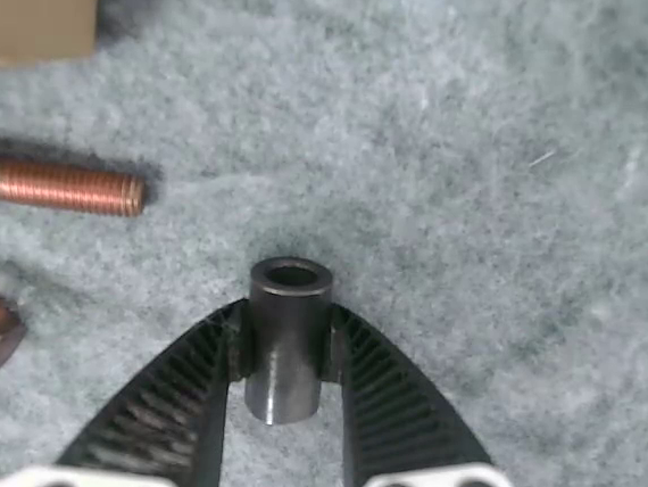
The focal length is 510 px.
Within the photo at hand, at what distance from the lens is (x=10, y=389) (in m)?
0.130

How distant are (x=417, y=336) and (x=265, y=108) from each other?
0.217 feet

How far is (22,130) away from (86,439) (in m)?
0.069

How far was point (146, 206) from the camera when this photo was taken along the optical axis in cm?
11.7

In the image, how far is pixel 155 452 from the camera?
81 millimetres

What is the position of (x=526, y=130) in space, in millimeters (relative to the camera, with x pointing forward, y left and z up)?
(114, -45, 25)

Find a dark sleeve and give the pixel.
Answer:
(289, 286)

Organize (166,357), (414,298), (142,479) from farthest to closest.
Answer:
1. (414,298)
2. (166,357)
3. (142,479)

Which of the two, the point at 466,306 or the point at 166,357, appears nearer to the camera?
the point at 166,357

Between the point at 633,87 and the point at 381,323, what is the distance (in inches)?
3.04

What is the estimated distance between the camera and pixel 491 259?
123 mm

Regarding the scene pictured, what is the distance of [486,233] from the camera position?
121 mm

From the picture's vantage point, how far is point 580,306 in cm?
12.6

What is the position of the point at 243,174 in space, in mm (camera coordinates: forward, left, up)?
(115, 18, 16)

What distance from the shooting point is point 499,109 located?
112mm

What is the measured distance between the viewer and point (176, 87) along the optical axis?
109mm

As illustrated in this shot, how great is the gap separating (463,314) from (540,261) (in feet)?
0.073
